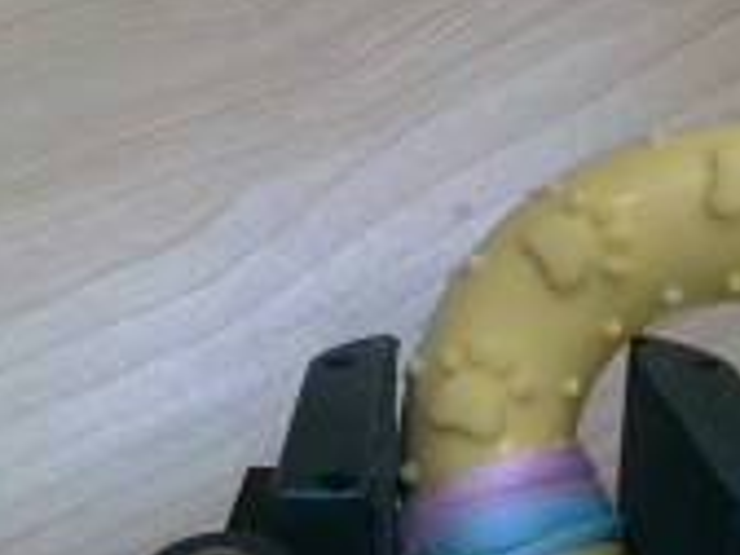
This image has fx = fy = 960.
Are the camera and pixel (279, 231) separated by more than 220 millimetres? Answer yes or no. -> No.
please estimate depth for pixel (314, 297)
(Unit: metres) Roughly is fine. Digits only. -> 0.16
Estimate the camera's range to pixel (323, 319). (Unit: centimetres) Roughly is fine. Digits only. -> 16
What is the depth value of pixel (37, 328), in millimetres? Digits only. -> 168
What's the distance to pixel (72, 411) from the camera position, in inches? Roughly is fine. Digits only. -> 6
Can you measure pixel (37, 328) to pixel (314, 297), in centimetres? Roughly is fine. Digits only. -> 5
